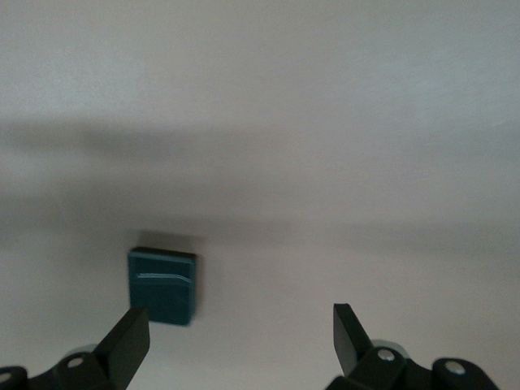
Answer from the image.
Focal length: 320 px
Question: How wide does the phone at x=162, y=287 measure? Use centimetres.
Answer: 7.3 centimetres

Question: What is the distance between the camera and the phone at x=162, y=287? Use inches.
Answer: 13.1 inches

